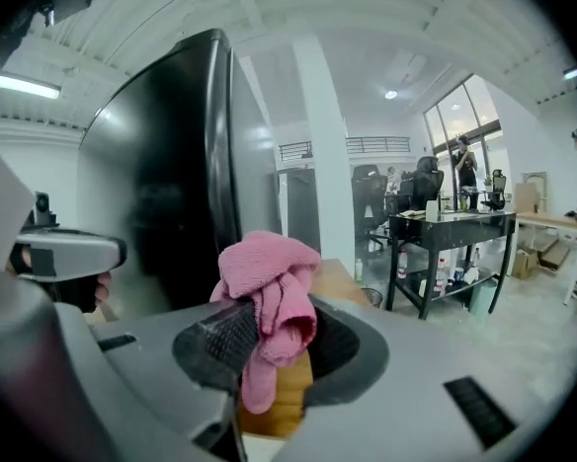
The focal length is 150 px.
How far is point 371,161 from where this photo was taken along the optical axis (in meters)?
5.659

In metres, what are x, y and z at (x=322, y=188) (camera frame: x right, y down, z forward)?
(0.219, -0.272, 0.924)

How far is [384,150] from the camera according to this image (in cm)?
542.7

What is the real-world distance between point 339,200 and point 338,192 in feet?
0.167

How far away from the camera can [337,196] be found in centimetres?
92.5

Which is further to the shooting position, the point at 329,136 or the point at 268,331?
the point at 329,136

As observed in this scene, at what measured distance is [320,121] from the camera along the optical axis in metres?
0.836

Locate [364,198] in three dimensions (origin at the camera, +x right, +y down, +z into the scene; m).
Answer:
(1.034, -0.427, 1.911)

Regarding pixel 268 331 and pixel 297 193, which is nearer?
pixel 268 331

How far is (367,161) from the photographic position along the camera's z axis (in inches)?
224.51

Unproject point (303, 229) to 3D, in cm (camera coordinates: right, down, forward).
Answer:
(14.6, -1.4, 142.9)

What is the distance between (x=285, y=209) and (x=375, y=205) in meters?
1.324

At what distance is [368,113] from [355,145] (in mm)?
1536

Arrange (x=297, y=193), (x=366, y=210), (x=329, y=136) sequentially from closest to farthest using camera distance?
(x=329, y=136) → (x=297, y=193) → (x=366, y=210)

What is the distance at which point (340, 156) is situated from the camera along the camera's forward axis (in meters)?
0.868

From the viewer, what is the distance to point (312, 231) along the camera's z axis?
1418 mm

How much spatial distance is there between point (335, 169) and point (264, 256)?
0.947 m

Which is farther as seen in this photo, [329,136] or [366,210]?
[366,210]

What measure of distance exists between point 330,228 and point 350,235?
14.3 centimetres

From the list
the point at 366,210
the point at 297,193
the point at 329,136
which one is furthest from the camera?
the point at 366,210

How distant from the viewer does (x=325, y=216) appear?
96.1 centimetres

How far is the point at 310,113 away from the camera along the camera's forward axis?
0.831 m

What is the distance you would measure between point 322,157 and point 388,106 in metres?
7.100
